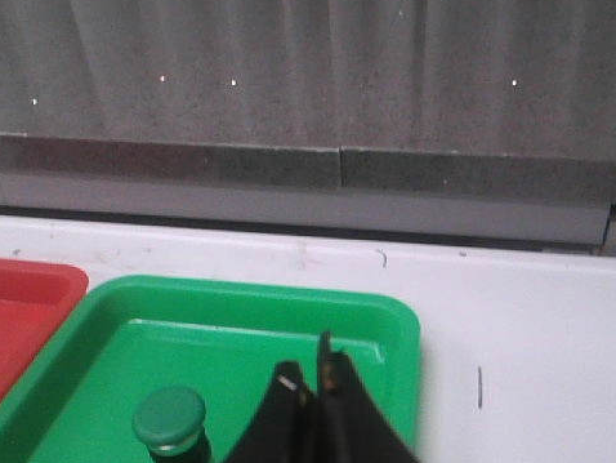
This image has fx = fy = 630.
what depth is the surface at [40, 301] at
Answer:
Somewhere near 0.531 metres.
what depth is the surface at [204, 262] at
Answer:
Somewhere near 0.577 metres.
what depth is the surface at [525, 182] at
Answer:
Somewhere near 0.520 metres.
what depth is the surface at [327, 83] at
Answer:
Somewhere near 0.670 metres.
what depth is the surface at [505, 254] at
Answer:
Somewhere near 0.560 metres.
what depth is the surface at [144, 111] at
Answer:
Somewhere near 0.632 metres.
